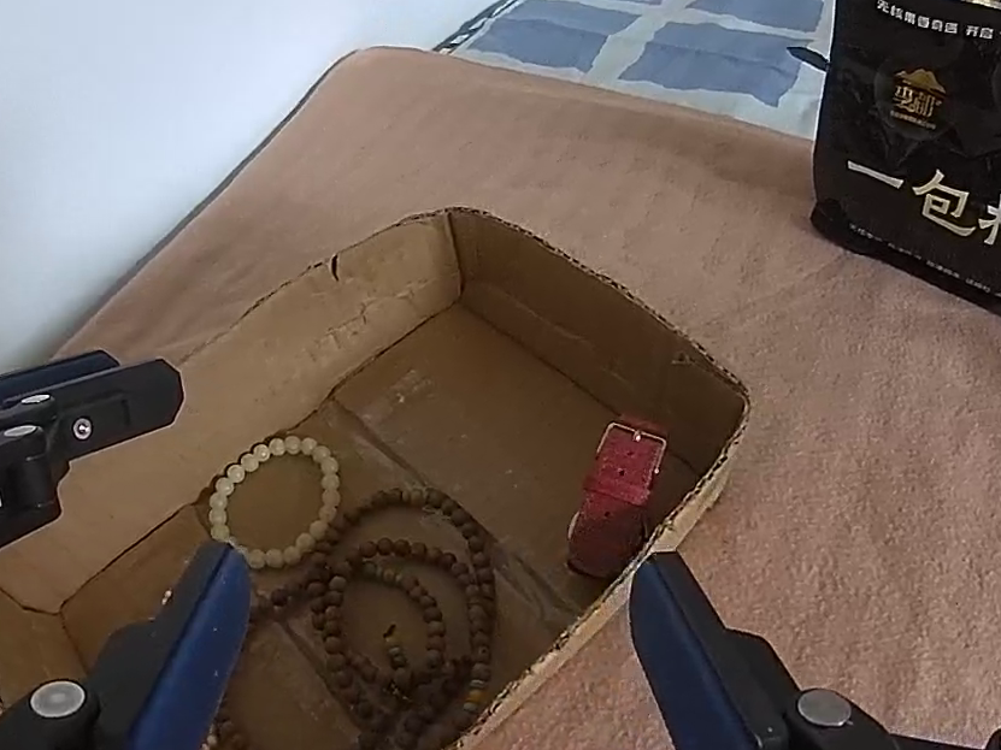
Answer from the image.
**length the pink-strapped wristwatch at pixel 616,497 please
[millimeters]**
Somewhere around 52 millimeters.

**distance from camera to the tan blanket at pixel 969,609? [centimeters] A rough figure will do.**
About 22 centimeters.

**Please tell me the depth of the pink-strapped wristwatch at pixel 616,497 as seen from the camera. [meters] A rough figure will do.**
The pink-strapped wristwatch at pixel 616,497 sits about 0.22 meters away.

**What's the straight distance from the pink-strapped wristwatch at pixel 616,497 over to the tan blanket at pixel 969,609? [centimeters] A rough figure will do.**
They're about 16 centimeters apart.

